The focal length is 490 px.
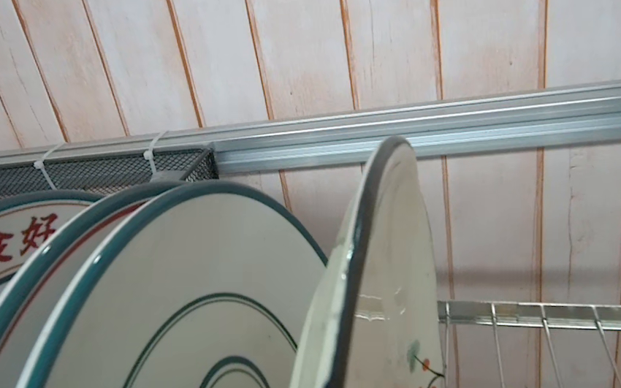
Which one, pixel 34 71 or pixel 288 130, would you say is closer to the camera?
pixel 288 130

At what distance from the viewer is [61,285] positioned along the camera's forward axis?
0.405 feet

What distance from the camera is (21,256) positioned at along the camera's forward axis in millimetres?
174

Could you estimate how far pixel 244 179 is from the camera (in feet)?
1.484

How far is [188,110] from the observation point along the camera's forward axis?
43.5 centimetres

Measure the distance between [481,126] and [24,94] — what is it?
40.6cm

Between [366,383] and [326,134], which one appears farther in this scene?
[326,134]

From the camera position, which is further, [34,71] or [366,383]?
[34,71]

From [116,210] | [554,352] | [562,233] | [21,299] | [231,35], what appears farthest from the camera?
[554,352]

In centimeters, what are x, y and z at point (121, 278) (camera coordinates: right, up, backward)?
(-5.1, -2.1, -13.0)

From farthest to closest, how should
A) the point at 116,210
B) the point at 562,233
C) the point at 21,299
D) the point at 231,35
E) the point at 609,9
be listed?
the point at 562,233
the point at 231,35
the point at 609,9
the point at 116,210
the point at 21,299

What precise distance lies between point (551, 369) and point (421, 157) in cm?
24.1

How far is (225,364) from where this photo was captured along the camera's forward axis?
6.73 inches

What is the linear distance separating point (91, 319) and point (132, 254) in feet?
0.069

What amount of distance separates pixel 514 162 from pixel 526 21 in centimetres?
10.5

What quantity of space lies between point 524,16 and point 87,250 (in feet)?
1.108

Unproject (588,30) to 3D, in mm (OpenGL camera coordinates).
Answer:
(198, 110, -353)

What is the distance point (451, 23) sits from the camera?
367 millimetres

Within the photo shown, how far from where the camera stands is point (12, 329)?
0.111m

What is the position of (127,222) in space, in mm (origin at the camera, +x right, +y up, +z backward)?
(-51, -7, -137)

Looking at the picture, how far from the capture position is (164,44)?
0.411 metres

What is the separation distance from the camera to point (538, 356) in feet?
1.578

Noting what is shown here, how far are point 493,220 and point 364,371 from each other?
340mm
